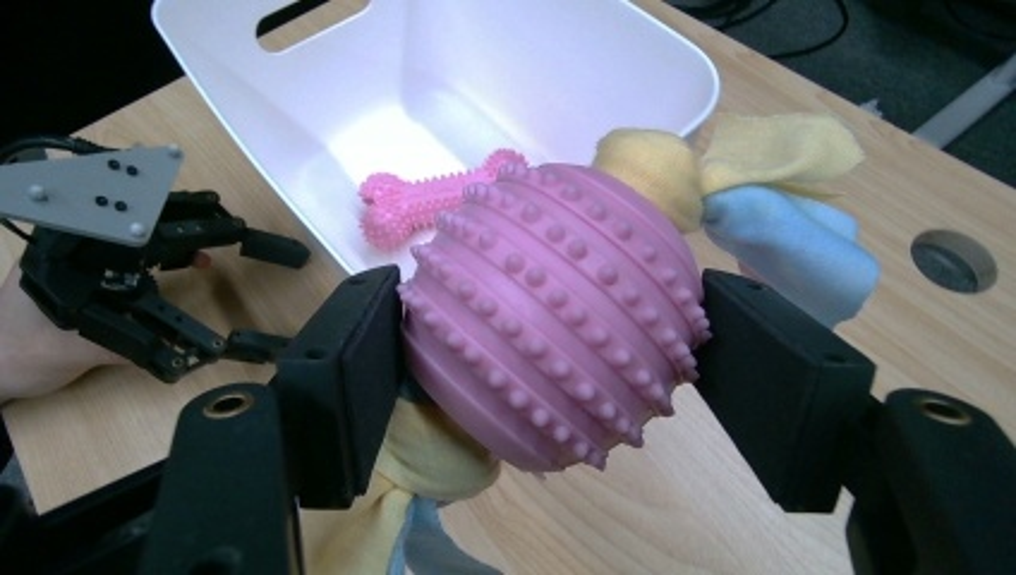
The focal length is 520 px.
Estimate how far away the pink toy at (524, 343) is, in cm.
8.6
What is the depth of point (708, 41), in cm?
45.2
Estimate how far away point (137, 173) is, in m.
0.239
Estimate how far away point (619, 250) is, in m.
0.082
